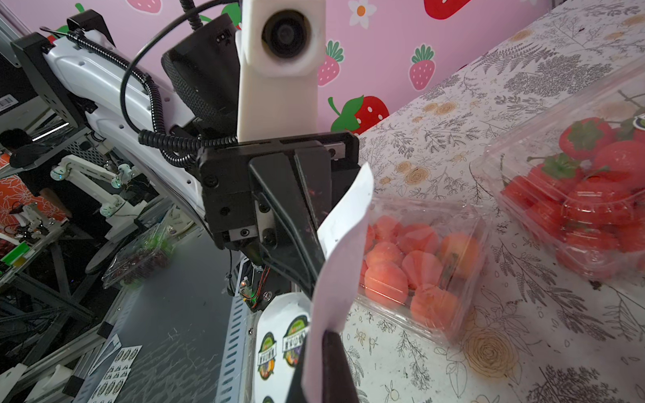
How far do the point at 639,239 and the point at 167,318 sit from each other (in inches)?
26.24

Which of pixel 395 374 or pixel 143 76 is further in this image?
pixel 143 76

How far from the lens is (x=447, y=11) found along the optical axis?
617 millimetres

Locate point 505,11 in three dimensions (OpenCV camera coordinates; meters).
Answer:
(0.432, -0.420, 0.635)

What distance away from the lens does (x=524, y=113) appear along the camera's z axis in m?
0.415

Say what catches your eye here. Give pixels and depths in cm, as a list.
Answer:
- strawberry punnet (606, 195): 21.0 cm

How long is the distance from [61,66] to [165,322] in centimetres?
43.8

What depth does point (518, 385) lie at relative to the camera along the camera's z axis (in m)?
0.214

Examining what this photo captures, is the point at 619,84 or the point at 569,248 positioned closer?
the point at 569,248

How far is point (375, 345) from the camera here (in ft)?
0.962

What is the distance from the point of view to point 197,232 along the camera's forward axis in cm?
76.6

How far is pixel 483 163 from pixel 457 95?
0.316m

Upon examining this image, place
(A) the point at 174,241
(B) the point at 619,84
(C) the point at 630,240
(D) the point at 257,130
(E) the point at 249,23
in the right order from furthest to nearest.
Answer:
1. (A) the point at 174,241
2. (B) the point at 619,84
3. (C) the point at 630,240
4. (D) the point at 257,130
5. (E) the point at 249,23

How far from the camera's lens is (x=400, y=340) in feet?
0.932

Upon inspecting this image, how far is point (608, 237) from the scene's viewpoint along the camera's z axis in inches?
7.94

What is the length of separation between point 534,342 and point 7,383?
3.529ft

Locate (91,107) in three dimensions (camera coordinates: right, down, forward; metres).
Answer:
(-0.306, -0.116, 0.352)

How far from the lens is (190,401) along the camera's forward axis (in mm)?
371
